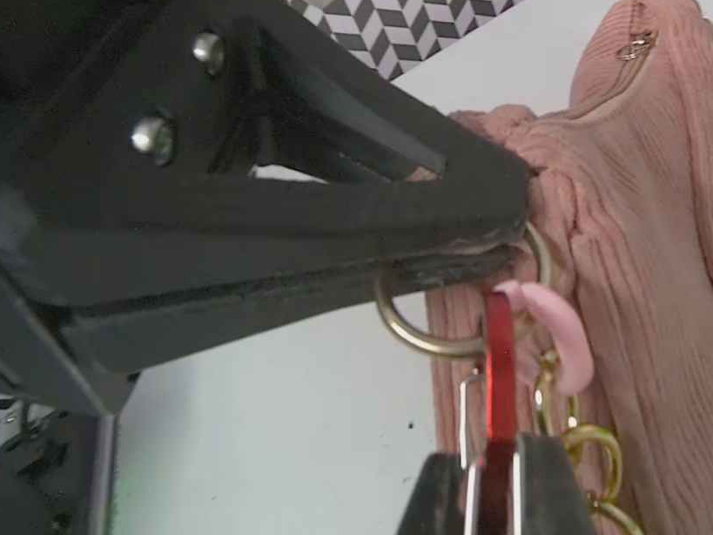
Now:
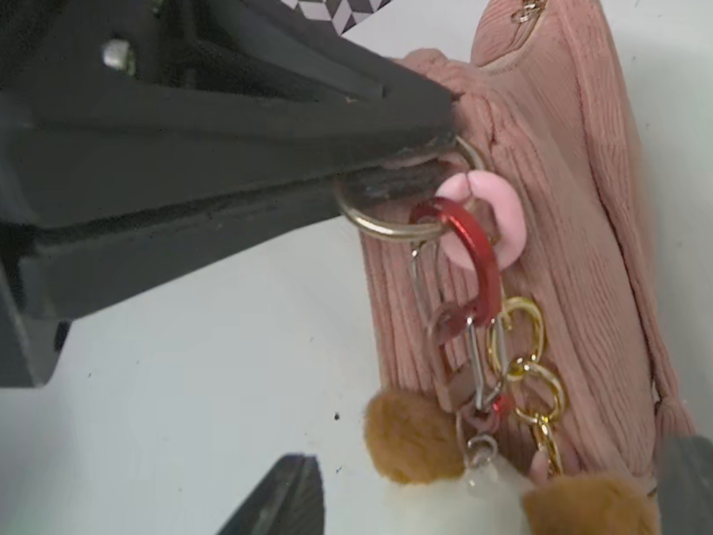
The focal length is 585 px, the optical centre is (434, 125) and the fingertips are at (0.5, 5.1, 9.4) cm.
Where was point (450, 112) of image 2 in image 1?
[525, 191]
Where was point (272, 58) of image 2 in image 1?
[339, 116]
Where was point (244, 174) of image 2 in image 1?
[275, 263]
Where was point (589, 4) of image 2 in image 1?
[707, 44]
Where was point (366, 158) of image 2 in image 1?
[413, 248]
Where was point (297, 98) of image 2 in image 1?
[349, 172]
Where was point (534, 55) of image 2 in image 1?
[640, 100]
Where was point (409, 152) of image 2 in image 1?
[465, 243]
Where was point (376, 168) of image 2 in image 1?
[427, 256]
